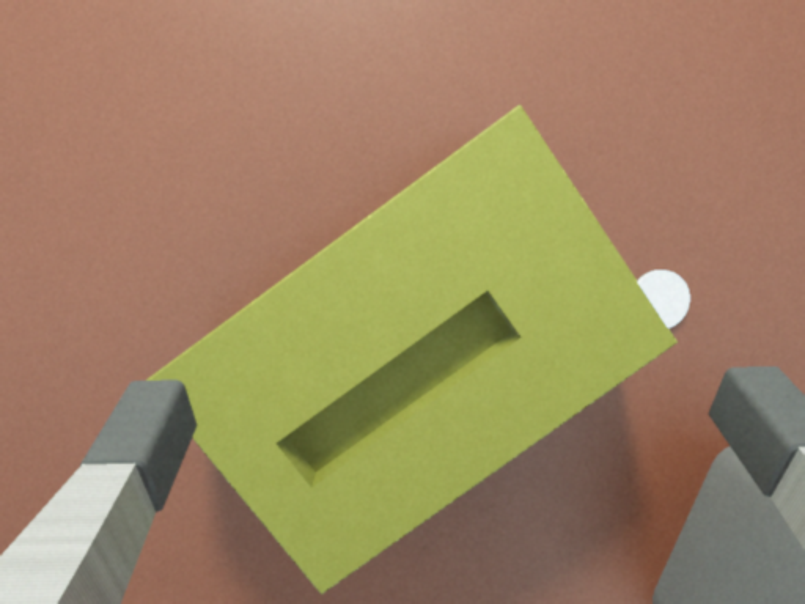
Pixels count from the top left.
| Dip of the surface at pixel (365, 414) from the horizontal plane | 0 degrees |
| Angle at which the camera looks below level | 83 degrees |
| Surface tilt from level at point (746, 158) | 0 degrees |
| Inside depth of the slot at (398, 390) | 0.009 m |
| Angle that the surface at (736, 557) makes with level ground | 90 degrees |
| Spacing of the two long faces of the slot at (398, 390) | 0.015 m |
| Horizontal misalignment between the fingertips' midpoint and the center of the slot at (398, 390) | 0.012 m |
